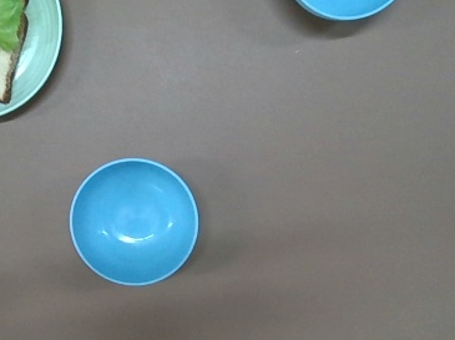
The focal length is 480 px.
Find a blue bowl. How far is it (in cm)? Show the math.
Location: (134, 217)
Edge pixels: (70, 221), (197, 221)
Size in the image = 197 - 70 = 127 px
Physical size ≈ 13.7 cm
Distance from the camera = focal length × physical size / size in the image = 480 × 13.7 / 127 = 51.8 cm
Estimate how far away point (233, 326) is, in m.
0.582
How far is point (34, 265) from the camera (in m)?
0.573
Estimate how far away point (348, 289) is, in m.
0.574
